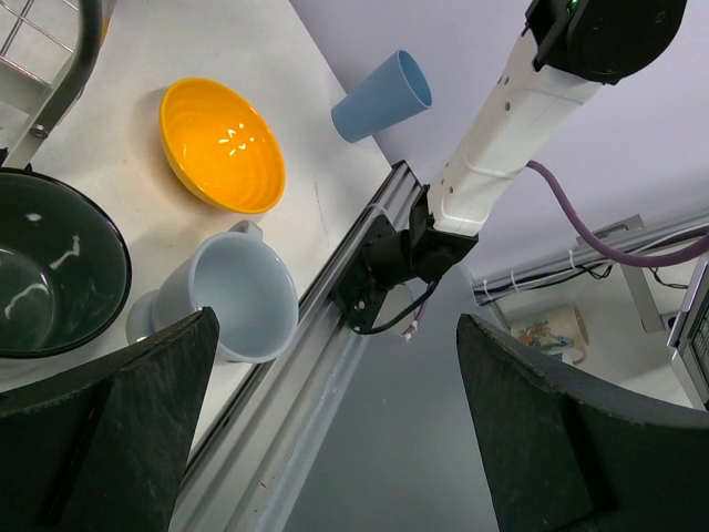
the on-screen vertical direction for getting the glossy black bowl at (64, 259) to the silver dish rack at (45, 100) is up
Pushing the orange bowl at (223, 152) to the silver dish rack at (45, 100) moves it, in depth from the camera, closer
direction to move the orange bowl at (223, 152) to reach the silver dish rack at (45, 100), left or right: left
the depth move for the glossy black bowl at (64, 259) to reach the orange bowl at (223, 152), relative to the camera, is farther
